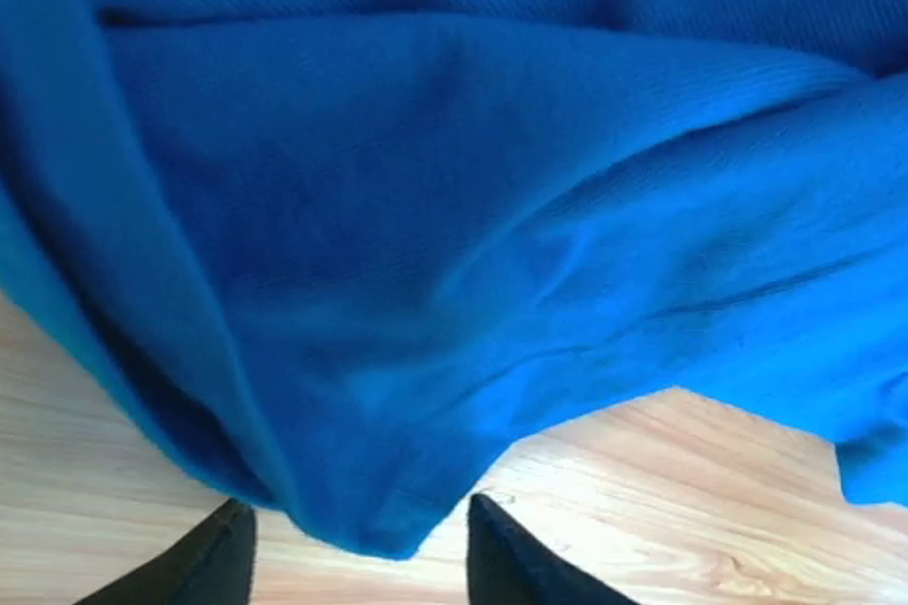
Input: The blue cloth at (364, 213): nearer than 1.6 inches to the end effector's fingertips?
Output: No
